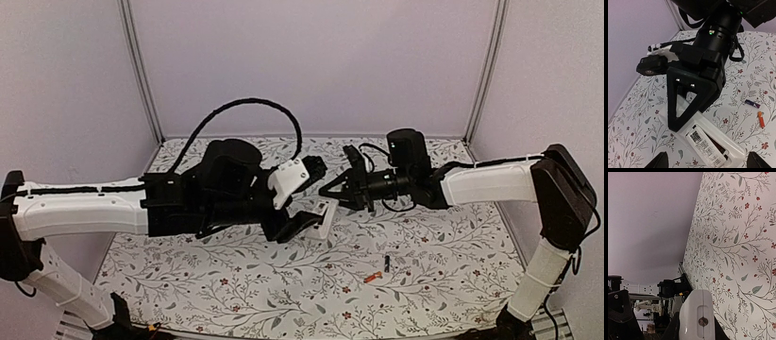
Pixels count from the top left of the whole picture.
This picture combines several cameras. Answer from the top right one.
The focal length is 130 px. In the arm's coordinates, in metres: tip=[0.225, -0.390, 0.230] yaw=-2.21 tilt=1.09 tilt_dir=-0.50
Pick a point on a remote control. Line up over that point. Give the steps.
Remote control: pixel (712, 150)
Spot straight below the gripper: (721, 166)
Gap right in the image ≈ -0.009 m
Gap up in the image ≈ 0.019 m
Image right, in the arm's axes = (cos(yaw), sin(yaw)) = (cos(-2.21), sin(-2.21)) = (-0.597, -0.803)
Image up, in the arm's axes = (-sin(yaw), cos(yaw)) = (0.803, -0.597)
Move = gap right * image right + gap up * image up = -0.009 * (-0.597, -0.803) + 0.019 * (0.803, -0.597) = (0.021, -0.004) m
Goal = tip + move = (0.225, -0.390) + (0.021, -0.004) = (0.246, -0.394) m
Length of the move = sqrt(0.021^2 + (-0.004)^2) = 0.021 m
Lined up already (within 0.02 m)? 0.021 >= 0.02, so no
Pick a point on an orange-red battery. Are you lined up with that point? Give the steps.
Orange-red battery: pixel (761, 119)
Spot straight below the gripper: (721, 166)
Gap right in the image ≈ 0.083 m
Gap up in the image ≈ 0.116 m
Image right, in the arm's axes = (cos(yaw), sin(yaw)) = (cos(-2.21), sin(-2.21)) = (-0.597, -0.803)
Image up, in the arm's axes = (-sin(yaw), cos(yaw)) = (0.803, -0.597)
Move = gap right * image right + gap up * image up = 0.083 * (-0.597, -0.803) + 0.116 * (0.803, -0.597) = (0.044, -0.136) m
Goal = tip + move = (0.225, -0.390) + (0.044, -0.136) = (0.269, -0.526) m
Length of the move = sqrt(0.044^2 + (-0.136)^2) = 0.143 m
Lined up (within 0.02 m)? 0.143 >= 0.02, so no
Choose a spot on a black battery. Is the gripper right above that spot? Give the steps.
Black battery: pixel (752, 103)
Spot straight below the gripper: (721, 166)
Gap right in the image ≈ 0.068 m
Gap up in the image ≈ 0.168 m
Image right, in the arm's axes = (cos(yaw), sin(yaw)) = (cos(-2.21), sin(-2.21)) = (-0.597, -0.803)
Image up, in the arm's axes = (-sin(yaw), cos(yaw)) = (0.803, -0.597)
Move = gap right * image right + gap up * image up = 0.068 * (-0.597, -0.803) + 0.168 * (0.803, -0.597) = (0.094, -0.155) m
Goal = tip + move = (0.225, -0.390) + (0.094, -0.155) = (0.319, -0.545) m
Length of the move = sqrt(0.094^2 + (-0.155)^2) = 0.181 m
Lined up (within 0.02 m)? 0.181 >= 0.02, so no
